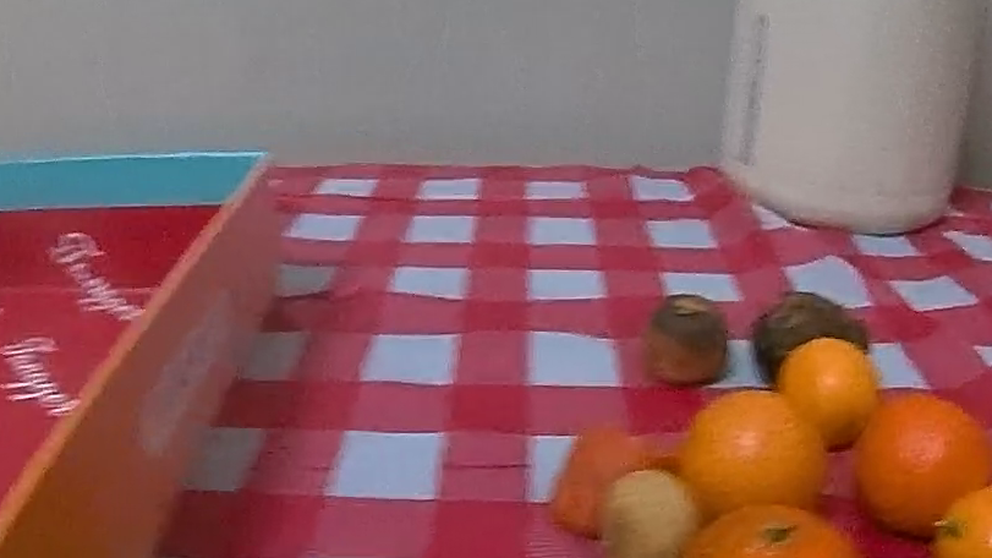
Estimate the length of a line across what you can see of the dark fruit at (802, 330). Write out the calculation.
Real size ≈ 3.5 cm
Edges: (753, 348), (849, 313)
Apparent size = sqrt((849 - 753)^2 + (348 - 313)^2) = 102 px
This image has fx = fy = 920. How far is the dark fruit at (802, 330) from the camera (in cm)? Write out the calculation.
Depth = focal length * real size / apparent size = 920 * 3.5 / 102 = 31.6 cm
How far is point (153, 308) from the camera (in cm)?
20.3
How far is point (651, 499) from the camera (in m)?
0.213
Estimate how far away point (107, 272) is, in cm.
32.9
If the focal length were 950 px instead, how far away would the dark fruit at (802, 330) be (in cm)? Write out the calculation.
Depth = focal length * real size / apparent size = 950 * 3.5 / 102 = 32.6 cm
